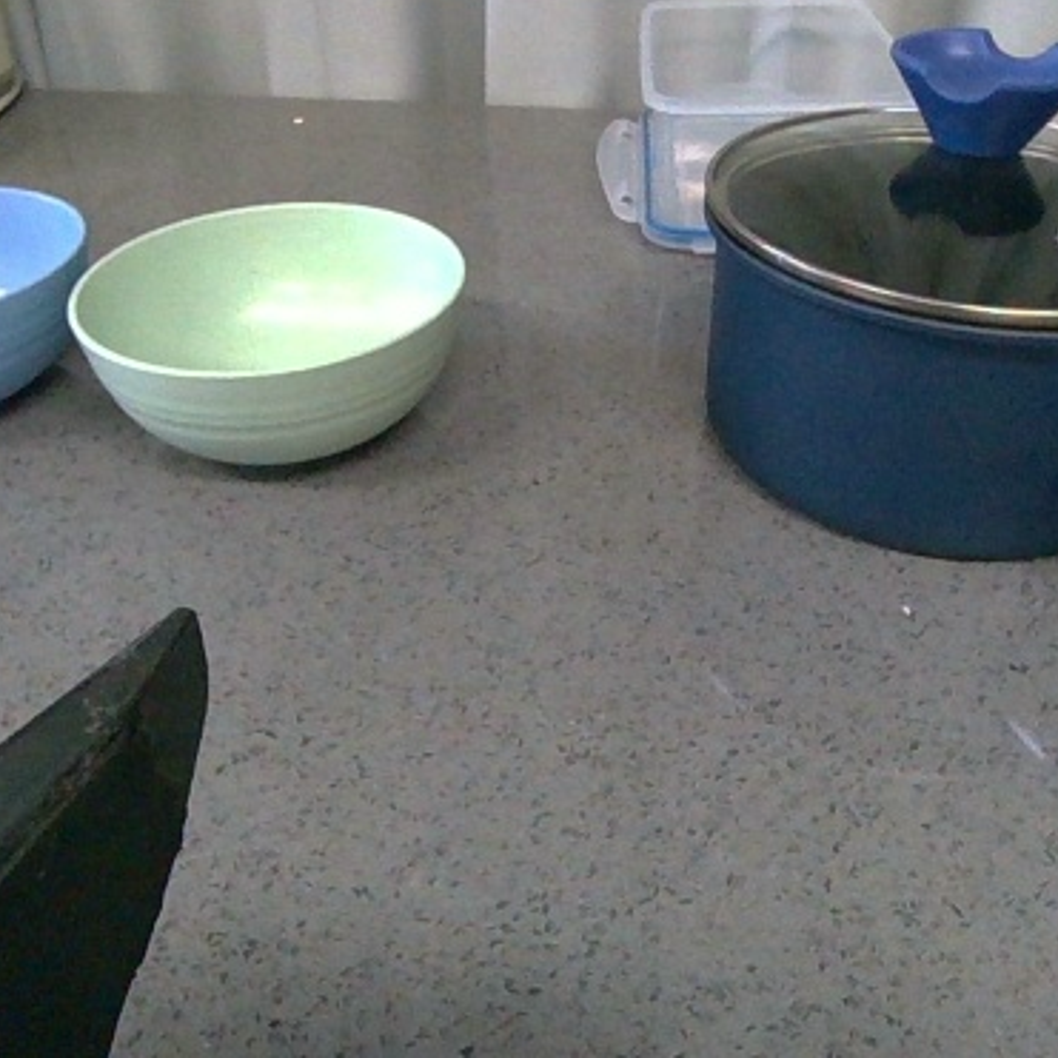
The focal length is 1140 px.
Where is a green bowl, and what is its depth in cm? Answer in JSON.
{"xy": [275, 332], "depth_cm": 44.3}
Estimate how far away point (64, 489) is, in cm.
37.9
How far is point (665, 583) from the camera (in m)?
0.34
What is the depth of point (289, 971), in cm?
23.5
